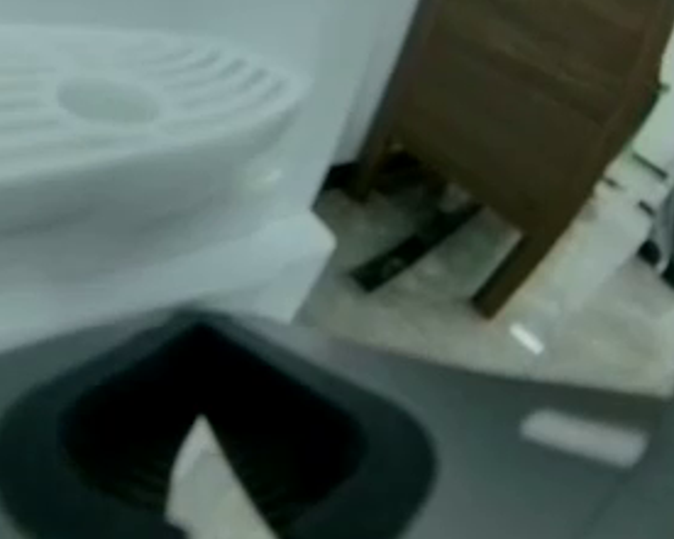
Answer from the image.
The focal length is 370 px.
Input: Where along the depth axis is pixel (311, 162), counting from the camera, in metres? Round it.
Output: 0.12 metres
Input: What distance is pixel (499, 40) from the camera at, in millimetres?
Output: 636 millimetres
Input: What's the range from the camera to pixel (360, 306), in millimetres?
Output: 724 millimetres
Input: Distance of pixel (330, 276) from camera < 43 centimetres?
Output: no
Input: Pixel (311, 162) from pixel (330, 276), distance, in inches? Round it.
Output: 24 inches
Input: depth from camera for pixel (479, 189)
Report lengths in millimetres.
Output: 780 millimetres
